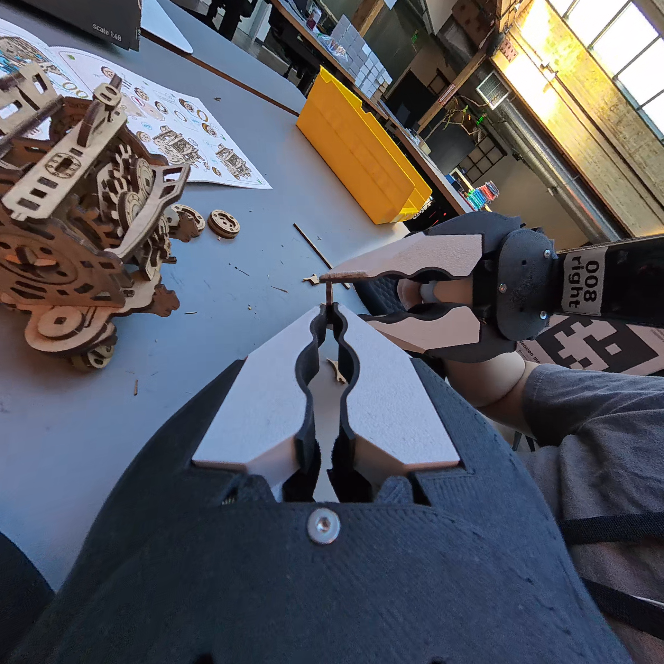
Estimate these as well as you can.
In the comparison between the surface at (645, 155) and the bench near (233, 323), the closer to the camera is the bench near (233, 323).
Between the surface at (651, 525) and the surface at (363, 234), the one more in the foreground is the surface at (651, 525).
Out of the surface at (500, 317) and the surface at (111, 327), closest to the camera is the surface at (111, 327).
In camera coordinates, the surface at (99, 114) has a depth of 10.7cm.
